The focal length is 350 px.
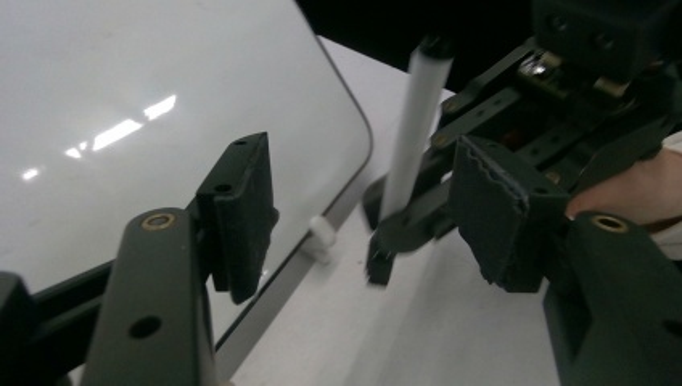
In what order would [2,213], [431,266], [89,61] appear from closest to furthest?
1. [2,213]
2. [89,61]
3. [431,266]

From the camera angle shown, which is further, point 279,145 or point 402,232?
point 279,145

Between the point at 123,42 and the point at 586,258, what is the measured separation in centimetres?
20.3

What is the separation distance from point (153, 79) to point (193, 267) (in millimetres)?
149

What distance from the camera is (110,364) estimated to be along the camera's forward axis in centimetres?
4.6

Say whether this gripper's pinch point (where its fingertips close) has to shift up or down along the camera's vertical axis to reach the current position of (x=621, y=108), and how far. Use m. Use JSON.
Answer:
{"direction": "up", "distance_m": 0.028}

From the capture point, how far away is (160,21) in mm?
184

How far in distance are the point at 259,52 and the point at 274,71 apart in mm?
15

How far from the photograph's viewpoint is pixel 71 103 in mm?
148

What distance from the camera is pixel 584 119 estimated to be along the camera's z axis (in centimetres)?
13.9

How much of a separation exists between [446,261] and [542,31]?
177mm

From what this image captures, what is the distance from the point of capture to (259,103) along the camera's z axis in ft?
0.72

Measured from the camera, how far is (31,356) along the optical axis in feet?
0.20

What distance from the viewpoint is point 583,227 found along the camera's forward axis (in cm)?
7.2

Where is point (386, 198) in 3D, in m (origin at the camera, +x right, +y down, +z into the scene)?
(0.018, 0.002, 0.142)

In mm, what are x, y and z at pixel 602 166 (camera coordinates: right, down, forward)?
(104, -11, 138)

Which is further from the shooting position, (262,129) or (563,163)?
(262,129)

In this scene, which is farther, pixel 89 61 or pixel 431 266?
pixel 431 266

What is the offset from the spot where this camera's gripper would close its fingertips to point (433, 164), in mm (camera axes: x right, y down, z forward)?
(38, -9, 55)

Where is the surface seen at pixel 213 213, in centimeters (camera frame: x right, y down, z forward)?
(-2.9, 0.4, 7.9)

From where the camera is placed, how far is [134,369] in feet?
0.15

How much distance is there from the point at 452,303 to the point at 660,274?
0.657ft

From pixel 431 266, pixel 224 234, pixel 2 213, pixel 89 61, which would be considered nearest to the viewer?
pixel 224 234

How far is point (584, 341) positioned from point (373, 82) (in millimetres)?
411

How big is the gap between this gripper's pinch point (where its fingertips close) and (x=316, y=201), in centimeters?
13.1

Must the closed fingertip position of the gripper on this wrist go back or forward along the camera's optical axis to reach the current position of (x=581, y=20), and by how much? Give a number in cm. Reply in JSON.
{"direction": "forward", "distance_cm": 1.8}

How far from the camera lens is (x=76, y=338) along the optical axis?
2.55 inches
